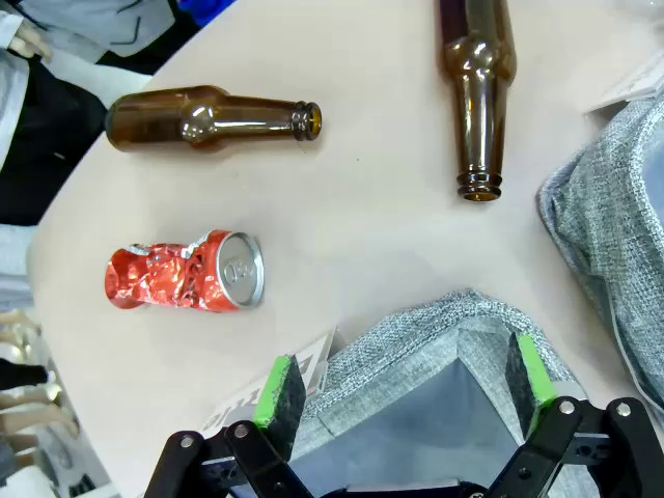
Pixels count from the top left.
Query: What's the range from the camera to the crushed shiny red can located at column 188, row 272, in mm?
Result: About 241 mm
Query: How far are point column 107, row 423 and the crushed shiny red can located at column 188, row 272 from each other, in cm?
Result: About 21.7 cm
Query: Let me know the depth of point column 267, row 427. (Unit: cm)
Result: About 9.6 cm
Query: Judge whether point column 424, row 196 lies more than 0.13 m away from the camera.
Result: Yep
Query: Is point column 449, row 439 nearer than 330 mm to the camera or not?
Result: Yep
